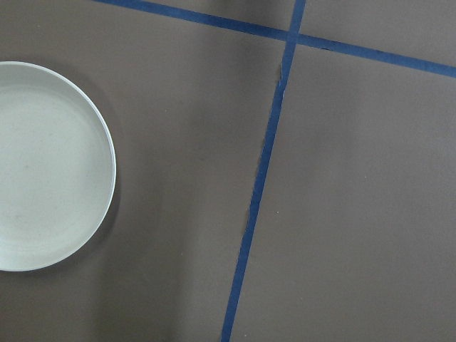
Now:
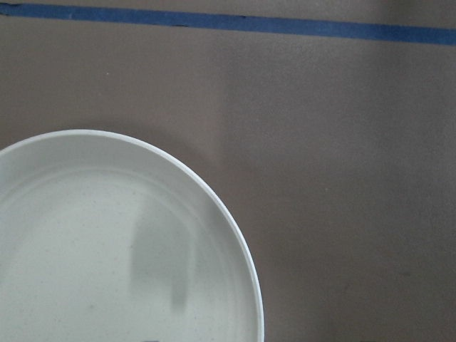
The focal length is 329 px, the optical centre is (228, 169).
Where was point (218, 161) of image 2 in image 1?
[105, 89]
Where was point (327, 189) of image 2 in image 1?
[167, 111]
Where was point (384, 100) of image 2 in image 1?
[204, 62]
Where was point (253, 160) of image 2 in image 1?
[126, 90]
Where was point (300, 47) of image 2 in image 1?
[159, 23]
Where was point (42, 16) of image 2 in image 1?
out of view
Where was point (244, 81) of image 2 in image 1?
[124, 41]
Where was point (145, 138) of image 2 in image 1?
[61, 70]
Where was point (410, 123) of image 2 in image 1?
[216, 78]
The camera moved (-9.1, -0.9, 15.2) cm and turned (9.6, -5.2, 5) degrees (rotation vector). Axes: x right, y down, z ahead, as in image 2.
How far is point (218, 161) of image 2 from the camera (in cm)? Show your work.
Match in image 1: (105, 89)
Lens distortion: small
Corrected for the turn = (105, 89) rotated by (-9.6, 5.2, -5) degrees = (137, 156)
Parallax in x = 137 - 218 = -81 px
Pixels from centre = 137 - 228 = -91 px
Depth = (focal length * move right - pixels from centre * move ahead) / parallax = (329 * (-9.1) - (-91) * 15.2) / (-81) = (-2993.9 - (-1383.2)) / (-81) = -1610.7 / (-81) = 19.9 cm
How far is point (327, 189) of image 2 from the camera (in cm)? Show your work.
Match in image 1: (167, 111)
Lens distortion: small
Corrected for the turn = (167, 111) rotated by (-9.6, 5.2, -5) degrees = (196, 171)
Parallax in x = 196 - 327 = -131 px
Pixels from centre = 196 - 228 = -32 px
Depth = (focal length * move right - pixels from centre * move ahead) / parallax = (329 * (-9.1) - (-32) * 15.2) / (-131) = (-2993.9 - (-486.4)) / (-131) = -2507.5 / (-131) = 19.1 cm
